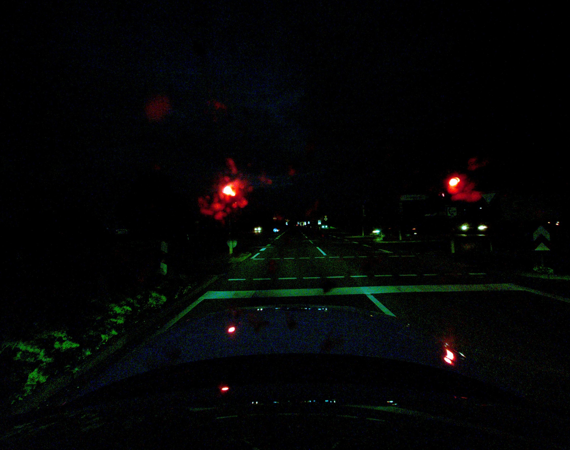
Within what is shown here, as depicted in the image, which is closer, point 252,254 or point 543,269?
point 543,269

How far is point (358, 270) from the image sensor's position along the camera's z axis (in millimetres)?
6875

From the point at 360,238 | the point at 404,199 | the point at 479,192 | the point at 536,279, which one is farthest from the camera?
the point at 360,238

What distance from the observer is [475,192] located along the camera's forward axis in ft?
34.0

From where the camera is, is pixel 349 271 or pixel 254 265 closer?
pixel 349 271

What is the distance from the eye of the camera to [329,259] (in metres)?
9.18

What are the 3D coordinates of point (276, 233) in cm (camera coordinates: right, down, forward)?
(-220, 159, 3737)

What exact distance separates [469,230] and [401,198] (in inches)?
513

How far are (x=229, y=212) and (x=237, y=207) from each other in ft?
1.70

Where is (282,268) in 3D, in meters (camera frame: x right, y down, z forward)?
(-0.23, 1.57, 7.57)

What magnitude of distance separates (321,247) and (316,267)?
22.4 feet

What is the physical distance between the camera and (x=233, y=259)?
9371 millimetres

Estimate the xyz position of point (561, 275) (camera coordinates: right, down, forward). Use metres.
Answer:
(7.03, 1.32, 5.52)

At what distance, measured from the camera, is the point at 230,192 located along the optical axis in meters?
10.6

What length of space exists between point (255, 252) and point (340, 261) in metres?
5.52

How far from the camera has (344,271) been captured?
270 inches

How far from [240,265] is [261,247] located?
274 inches

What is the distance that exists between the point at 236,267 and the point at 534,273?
8853 millimetres

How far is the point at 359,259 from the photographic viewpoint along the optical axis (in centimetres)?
915

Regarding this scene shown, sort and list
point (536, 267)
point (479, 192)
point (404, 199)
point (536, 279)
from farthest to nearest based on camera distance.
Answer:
point (404, 199) → point (479, 192) → point (536, 267) → point (536, 279)

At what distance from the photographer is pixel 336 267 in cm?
739

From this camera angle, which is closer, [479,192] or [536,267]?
[536,267]

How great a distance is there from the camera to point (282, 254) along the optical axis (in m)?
11.0
